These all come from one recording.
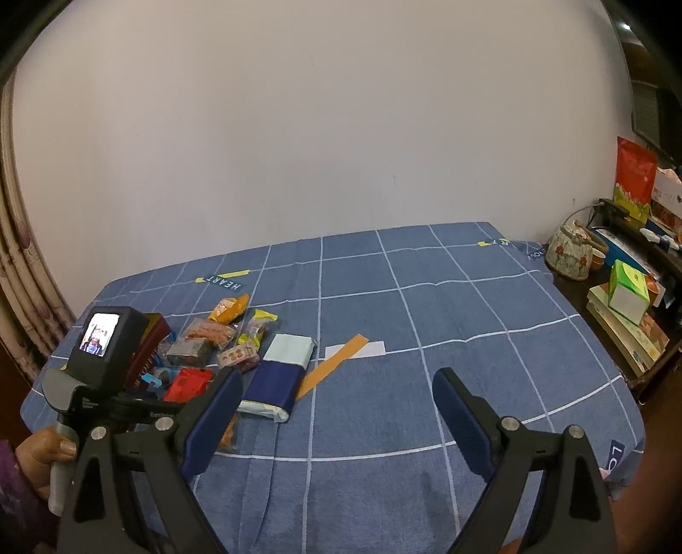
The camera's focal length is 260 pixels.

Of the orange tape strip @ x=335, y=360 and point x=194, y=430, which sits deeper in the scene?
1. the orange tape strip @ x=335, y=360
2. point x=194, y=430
1
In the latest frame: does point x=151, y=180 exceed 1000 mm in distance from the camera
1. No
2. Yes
1
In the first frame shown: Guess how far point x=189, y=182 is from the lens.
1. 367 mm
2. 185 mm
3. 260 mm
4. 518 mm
4
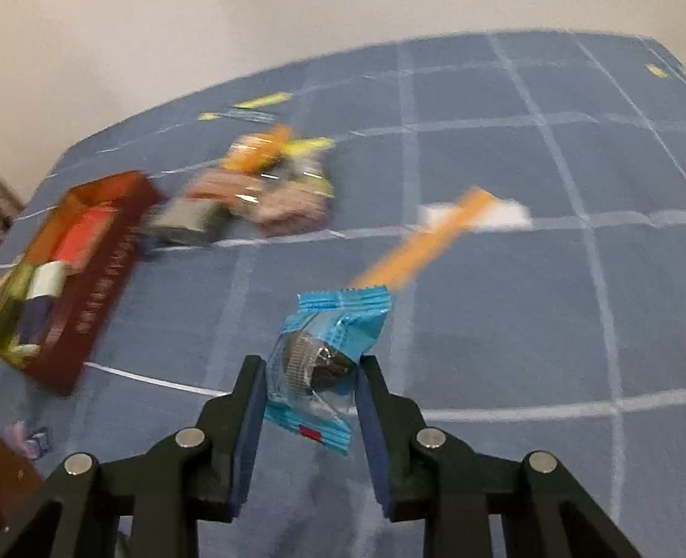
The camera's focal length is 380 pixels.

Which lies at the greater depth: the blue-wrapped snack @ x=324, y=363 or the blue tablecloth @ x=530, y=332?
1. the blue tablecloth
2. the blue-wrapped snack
1
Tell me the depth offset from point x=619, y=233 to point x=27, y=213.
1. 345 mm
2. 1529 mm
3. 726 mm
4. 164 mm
1
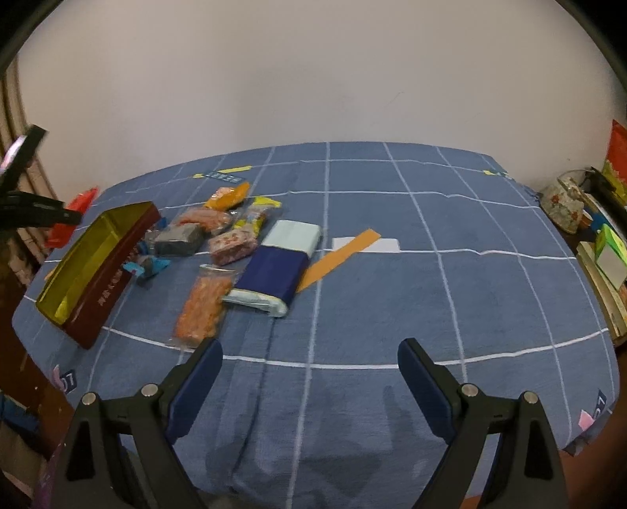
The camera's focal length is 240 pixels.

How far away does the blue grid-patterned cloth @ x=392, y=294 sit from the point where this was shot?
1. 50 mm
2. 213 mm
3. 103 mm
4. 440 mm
2
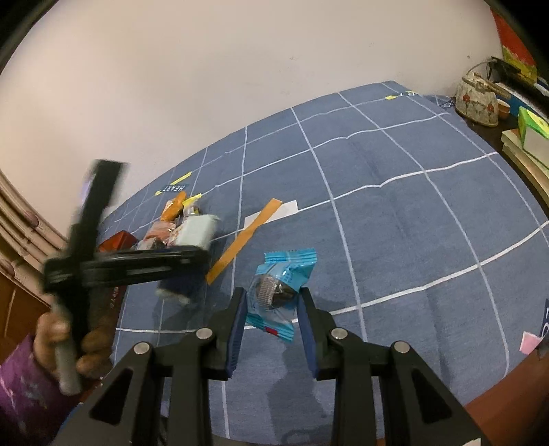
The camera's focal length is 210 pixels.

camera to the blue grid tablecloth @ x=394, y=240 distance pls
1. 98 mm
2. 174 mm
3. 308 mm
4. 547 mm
2
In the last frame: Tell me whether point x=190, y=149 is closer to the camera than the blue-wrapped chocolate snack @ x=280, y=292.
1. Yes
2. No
2
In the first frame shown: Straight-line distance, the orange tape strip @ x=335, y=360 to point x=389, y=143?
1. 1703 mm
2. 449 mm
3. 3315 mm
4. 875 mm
2
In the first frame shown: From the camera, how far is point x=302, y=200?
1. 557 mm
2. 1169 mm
1
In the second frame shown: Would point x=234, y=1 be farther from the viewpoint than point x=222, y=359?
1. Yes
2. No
1
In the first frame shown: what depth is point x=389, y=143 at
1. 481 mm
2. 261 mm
1
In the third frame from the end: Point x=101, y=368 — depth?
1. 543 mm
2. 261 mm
2
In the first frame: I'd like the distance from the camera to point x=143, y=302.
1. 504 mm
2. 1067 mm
1
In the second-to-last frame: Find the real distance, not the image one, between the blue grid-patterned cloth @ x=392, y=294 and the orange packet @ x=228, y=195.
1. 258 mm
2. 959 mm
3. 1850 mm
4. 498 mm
1
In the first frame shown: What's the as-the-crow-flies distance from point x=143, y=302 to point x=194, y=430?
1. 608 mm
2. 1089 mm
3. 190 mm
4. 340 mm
1
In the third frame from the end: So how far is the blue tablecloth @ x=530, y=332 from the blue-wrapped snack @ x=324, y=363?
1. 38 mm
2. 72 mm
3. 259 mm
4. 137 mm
4
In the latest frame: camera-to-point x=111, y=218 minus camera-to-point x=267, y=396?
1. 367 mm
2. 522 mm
2
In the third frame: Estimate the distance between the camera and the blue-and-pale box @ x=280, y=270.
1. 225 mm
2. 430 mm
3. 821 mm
1
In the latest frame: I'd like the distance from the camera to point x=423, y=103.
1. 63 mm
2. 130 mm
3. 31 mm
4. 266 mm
4
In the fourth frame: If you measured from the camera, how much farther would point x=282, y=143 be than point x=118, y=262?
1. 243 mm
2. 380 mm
1
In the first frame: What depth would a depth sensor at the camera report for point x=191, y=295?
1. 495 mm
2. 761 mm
1
